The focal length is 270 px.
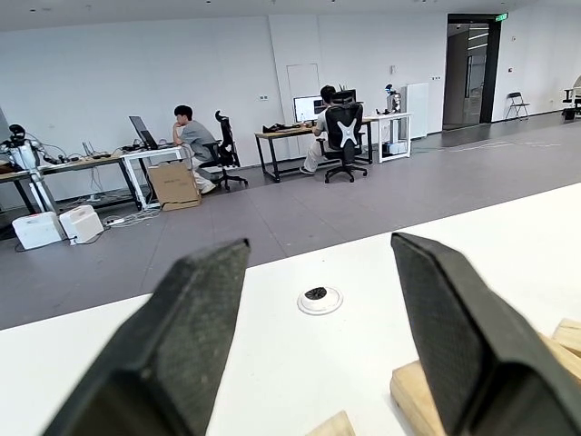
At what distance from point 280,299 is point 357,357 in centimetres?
13.9

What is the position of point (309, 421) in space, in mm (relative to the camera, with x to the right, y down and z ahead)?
(7, 158, 231)

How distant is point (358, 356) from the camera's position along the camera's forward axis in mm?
291

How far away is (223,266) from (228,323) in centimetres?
1.7

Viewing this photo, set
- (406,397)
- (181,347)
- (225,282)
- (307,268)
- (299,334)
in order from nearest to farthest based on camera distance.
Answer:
(181,347)
(225,282)
(406,397)
(299,334)
(307,268)

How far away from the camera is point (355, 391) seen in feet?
0.82

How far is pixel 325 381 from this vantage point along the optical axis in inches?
10.41

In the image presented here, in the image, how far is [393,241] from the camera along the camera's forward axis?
3.70 inches

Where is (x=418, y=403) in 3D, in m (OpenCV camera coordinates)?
(0.089, 0.129, 0.207)

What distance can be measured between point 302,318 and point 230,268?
287 millimetres

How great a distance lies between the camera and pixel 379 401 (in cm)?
23.9

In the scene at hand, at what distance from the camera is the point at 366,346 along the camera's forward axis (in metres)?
0.30

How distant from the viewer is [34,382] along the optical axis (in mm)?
298

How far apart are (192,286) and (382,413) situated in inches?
9.25

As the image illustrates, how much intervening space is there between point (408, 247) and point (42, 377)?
0.42 metres

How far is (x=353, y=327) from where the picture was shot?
331mm

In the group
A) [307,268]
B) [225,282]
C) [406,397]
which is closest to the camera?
[225,282]

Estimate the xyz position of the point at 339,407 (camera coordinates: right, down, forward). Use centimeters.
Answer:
(3.3, 15.1, 23.8)

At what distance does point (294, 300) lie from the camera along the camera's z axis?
0.39 meters

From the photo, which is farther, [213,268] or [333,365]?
[333,365]

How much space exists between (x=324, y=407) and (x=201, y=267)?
0.747 ft

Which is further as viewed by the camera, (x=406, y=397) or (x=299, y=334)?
(x=299, y=334)

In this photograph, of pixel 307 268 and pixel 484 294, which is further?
pixel 307 268
